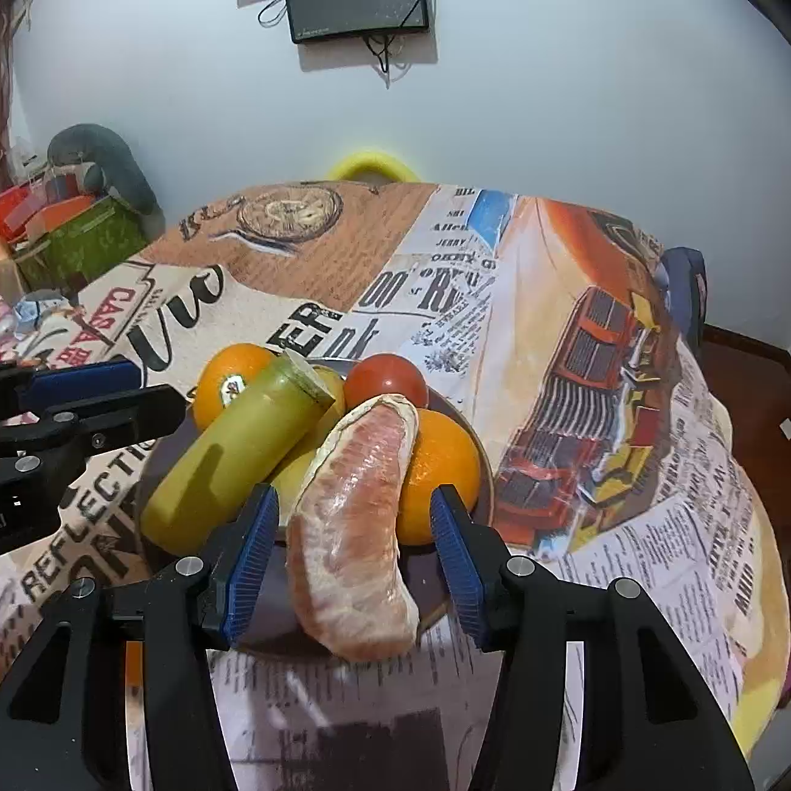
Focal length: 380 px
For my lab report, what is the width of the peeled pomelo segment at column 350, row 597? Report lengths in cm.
4.0 centimetres
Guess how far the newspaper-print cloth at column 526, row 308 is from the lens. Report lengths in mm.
271 millimetres
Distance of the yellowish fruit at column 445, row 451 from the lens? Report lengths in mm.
153 millimetres
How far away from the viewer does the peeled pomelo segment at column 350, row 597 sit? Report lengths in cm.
12.2 centimetres
